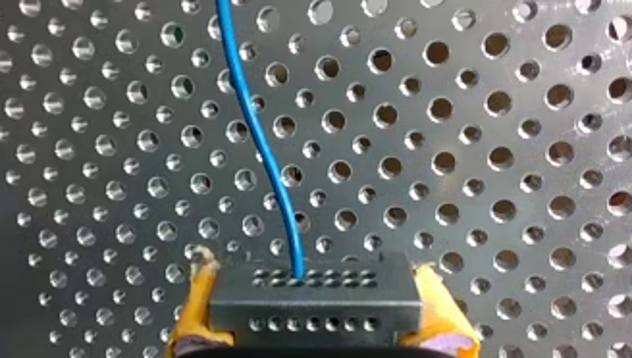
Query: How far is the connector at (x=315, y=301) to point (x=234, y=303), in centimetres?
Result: Close to 1.5 cm.
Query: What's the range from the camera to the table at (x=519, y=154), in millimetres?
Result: I'd estimate 215 mm.
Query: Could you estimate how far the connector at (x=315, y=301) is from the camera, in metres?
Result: Roughly 0.108 m from the viewpoint.
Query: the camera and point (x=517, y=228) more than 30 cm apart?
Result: no
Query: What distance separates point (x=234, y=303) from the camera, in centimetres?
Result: It's 10.9 cm away.
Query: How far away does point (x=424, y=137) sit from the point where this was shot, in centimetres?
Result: It's roughly 22.0 cm from the lens.
